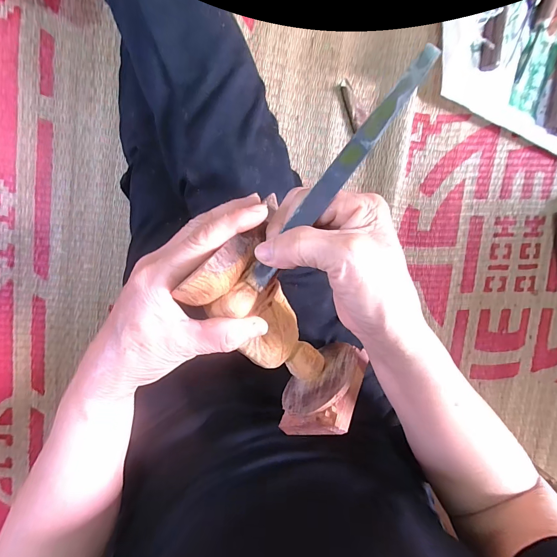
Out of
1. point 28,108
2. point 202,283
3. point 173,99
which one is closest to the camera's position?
point 202,283

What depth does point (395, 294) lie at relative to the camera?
0.20m

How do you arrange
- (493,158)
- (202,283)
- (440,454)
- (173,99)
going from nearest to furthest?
(202,283)
(440,454)
(173,99)
(493,158)

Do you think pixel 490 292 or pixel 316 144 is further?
pixel 490 292

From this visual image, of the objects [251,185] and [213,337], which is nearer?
[213,337]

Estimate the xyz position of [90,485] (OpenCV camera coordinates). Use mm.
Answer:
(-137, 150, 236)

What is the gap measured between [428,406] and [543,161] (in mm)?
444

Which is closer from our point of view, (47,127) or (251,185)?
(251,185)

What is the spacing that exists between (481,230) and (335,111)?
0.27 metres

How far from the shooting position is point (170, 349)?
0.675 feet

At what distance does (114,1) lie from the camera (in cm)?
30.1

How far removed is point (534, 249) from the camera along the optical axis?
19.13 inches

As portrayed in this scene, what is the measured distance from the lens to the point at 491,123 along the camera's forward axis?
0.45m

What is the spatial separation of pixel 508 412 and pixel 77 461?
0.59 meters

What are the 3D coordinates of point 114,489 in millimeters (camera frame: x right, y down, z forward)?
(-132, 169, 261)

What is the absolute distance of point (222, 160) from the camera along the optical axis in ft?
0.89

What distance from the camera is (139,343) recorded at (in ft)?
0.66

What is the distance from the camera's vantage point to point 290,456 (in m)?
0.28

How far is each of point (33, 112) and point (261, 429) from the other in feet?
1.52

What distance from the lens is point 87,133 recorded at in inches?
16.34

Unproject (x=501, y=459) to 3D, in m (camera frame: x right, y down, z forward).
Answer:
(0.170, 0.138, 0.248)

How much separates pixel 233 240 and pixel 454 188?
15.46 inches

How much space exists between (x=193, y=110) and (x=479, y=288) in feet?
1.51
